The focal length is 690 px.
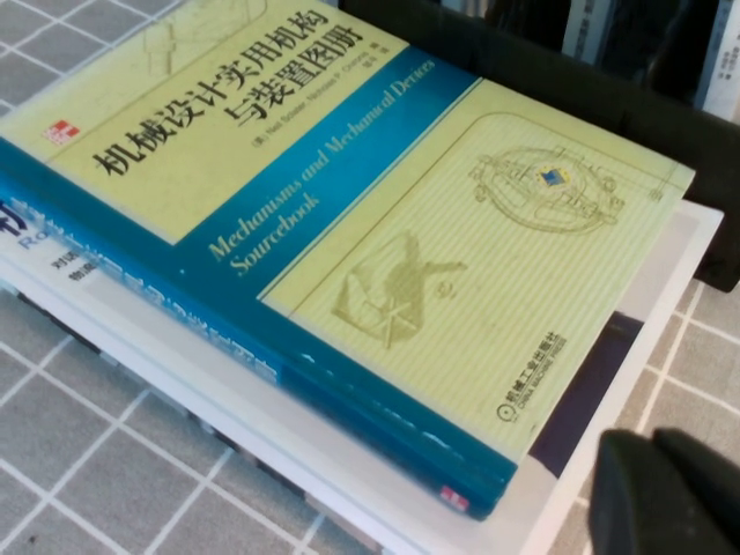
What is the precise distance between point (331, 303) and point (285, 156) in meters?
0.080

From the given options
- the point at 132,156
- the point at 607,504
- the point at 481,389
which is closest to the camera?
the point at 607,504

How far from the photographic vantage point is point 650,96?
0.316 m

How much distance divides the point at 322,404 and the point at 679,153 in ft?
0.670

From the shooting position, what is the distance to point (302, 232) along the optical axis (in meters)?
0.283

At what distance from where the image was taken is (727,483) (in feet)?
0.308

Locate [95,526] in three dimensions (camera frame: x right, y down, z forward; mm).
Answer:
(-105, 95, 278)

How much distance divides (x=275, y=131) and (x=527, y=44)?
12.8 centimetres

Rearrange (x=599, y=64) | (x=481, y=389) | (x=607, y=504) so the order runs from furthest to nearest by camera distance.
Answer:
1. (x=599, y=64)
2. (x=481, y=389)
3. (x=607, y=504)

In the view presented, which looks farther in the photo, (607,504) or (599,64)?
(599,64)

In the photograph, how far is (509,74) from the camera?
34.8 centimetres

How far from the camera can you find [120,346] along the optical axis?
26.7 cm

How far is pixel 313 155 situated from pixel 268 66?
0.064 m

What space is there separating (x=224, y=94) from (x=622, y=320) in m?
0.206

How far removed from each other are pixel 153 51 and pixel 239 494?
214 millimetres

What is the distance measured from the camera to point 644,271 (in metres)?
0.308

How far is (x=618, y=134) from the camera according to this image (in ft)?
1.099

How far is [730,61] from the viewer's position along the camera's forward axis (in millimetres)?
308

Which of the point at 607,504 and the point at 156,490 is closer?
the point at 607,504

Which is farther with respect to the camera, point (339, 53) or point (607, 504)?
point (339, 53)

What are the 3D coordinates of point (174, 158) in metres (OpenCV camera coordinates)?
(-0.081, -0.056, 0.302)

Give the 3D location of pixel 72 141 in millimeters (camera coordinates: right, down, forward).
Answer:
(-125, -64, 305)

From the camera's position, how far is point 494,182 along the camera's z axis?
0.309 meters
